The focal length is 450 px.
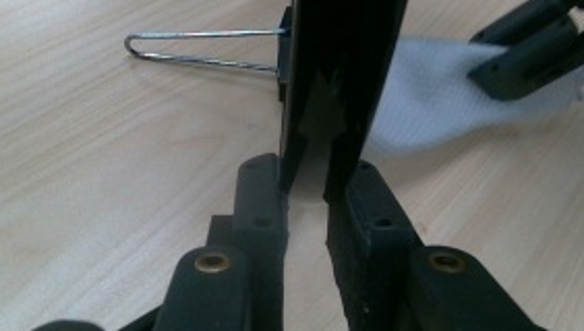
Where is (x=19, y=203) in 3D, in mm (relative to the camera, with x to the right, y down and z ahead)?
(-100, 14, 158)

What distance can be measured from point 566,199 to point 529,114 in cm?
5.2

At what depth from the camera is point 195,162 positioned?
0.18 meters

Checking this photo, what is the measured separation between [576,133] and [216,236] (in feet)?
0.78

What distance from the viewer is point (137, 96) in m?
0.19

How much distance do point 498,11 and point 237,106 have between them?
0.19 metres

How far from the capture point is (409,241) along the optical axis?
0.08 metres

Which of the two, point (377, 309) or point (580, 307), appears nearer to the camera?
point (377, 309)

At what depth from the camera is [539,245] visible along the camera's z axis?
20.9 centimetres

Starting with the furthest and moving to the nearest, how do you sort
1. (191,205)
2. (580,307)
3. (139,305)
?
(580,307) > (191,205) > (139,305)

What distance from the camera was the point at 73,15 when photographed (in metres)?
0.20

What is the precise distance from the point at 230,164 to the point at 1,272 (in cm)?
9.2

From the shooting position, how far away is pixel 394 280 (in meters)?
0.08

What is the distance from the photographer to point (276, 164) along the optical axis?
104 millimetres

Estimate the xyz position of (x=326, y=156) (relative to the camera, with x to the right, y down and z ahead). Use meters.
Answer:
(0.006, -0.002, 0.085)

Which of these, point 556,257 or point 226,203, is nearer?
point 226,203

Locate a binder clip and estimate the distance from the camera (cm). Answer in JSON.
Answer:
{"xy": [210, 48], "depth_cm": 21.5}

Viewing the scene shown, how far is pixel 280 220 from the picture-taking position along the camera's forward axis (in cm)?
8.4
